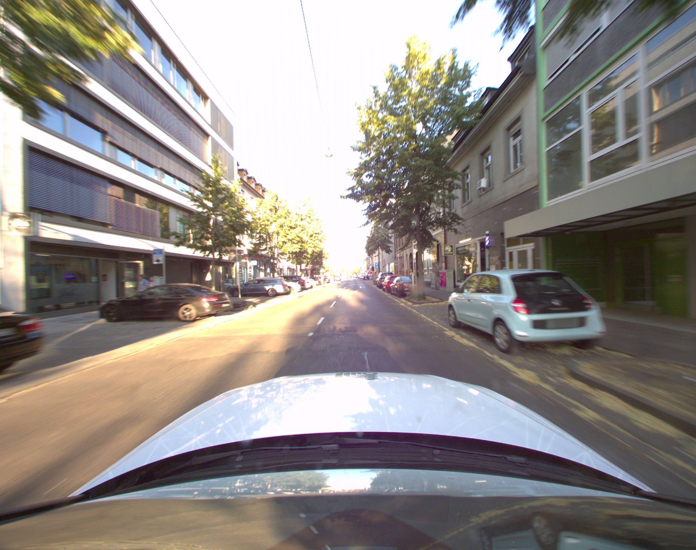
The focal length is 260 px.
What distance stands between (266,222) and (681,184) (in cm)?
2187

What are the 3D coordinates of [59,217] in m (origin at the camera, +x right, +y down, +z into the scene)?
(-12.43, -2.34, 11.02)

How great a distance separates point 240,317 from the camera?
11.1m

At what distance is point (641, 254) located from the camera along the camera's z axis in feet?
30.1

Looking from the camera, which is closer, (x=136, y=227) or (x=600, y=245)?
(x=600, y=245)

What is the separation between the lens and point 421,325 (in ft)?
25.9

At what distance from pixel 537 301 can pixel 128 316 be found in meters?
12.8

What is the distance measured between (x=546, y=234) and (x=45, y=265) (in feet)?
71.9

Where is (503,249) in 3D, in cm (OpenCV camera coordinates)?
(703, -111, 1220)

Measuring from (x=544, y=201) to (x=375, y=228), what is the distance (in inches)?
1159

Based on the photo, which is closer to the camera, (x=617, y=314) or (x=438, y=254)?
(x=617, y=314)

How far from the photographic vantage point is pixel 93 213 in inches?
484

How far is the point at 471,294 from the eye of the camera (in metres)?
6.22

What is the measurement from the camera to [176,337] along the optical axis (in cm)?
722

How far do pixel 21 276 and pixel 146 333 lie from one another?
6.31m

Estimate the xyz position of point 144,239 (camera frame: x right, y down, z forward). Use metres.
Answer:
(-12.06, -1.95, 15.08)

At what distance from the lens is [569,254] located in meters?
9.06

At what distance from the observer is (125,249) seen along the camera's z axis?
1385 centimetres

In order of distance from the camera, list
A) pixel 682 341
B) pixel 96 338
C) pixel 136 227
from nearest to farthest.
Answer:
1. pixel 682 341
2. pixel 96 338
3. pixel 136 227

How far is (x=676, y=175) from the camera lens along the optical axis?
4404 millimetres

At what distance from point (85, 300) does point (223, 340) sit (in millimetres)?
10744

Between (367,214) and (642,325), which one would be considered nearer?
(642,325)

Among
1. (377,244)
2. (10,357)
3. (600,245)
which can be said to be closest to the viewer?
(10,357)
